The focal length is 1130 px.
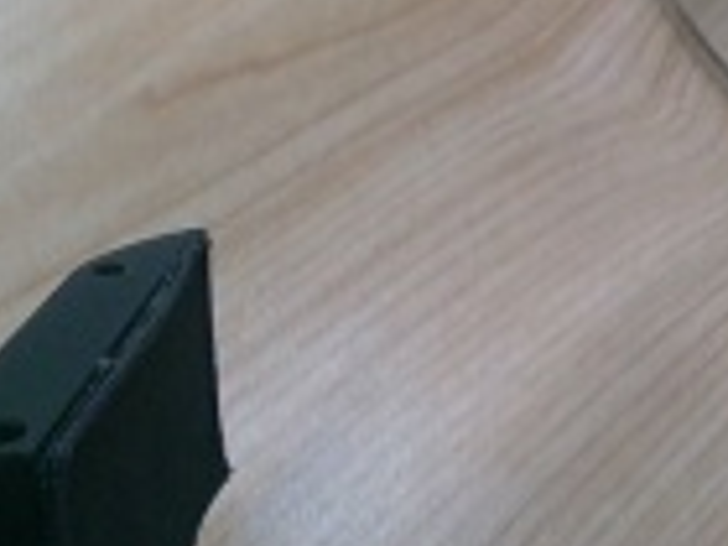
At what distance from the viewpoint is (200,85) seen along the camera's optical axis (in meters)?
0.15

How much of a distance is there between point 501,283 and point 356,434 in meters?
0.03

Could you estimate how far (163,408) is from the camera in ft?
0.28

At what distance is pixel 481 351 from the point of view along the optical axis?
0.13 m

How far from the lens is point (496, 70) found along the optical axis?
158 millimetres

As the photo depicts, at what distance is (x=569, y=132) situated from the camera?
15.3 centimetres

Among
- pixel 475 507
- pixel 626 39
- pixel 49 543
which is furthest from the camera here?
pixel 626 39

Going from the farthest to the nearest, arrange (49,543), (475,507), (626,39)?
(626,39) > (475,507) > (49,543)

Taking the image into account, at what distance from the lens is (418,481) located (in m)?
0.12

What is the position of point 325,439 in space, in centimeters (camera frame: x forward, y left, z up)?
(12.8, 0.4, -1.9)

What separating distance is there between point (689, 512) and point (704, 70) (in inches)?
2.69

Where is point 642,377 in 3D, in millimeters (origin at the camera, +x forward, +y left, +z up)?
(133, -33, -12)

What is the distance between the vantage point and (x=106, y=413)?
0.249ft

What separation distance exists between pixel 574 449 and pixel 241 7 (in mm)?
79

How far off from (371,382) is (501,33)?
0.06 m

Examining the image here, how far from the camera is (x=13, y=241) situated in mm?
140

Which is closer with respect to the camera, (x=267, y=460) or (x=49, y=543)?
(x=49, y=543)

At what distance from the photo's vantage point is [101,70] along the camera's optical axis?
0.15 m

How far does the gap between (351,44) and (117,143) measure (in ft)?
0.12

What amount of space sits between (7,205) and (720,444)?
91 mm

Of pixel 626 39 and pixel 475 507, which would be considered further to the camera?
pixel 626 39

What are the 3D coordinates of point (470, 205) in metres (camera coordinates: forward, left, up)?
(0.146, -0.014, 0.009)
